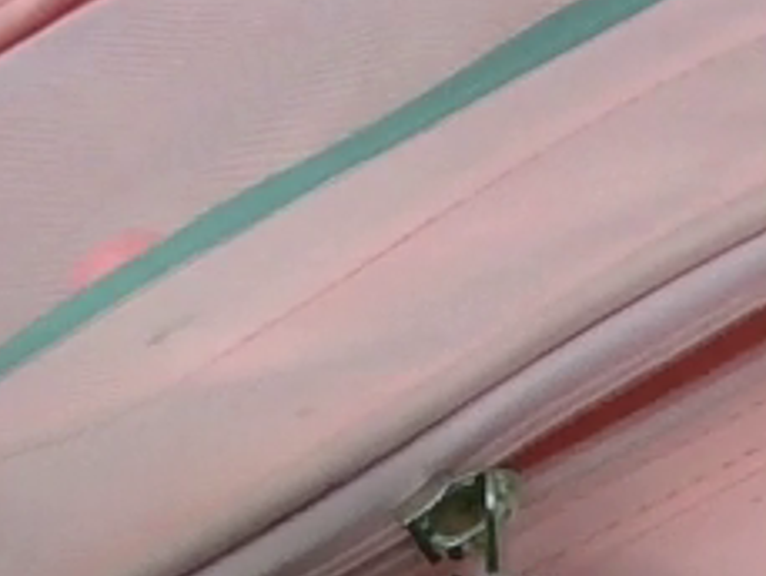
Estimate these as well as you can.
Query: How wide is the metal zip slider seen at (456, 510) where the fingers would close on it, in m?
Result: Roughly 0.011 m
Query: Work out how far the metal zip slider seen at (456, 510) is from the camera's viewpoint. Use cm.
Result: Roughly 15.1 cm
